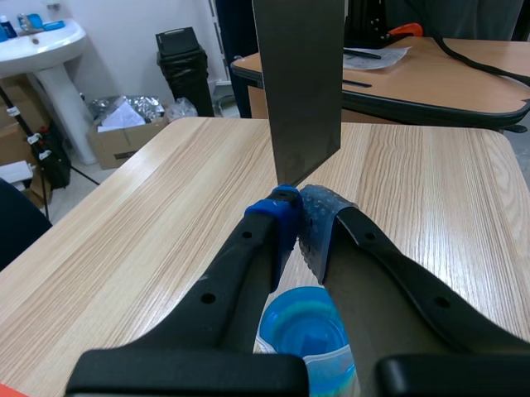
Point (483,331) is 22 cm above the table.
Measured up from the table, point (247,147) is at 0 cm.
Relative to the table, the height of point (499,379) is 23 cm.
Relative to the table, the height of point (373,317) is 20 cm.
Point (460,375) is 23 cm above the table.
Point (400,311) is 21 cm above the table.
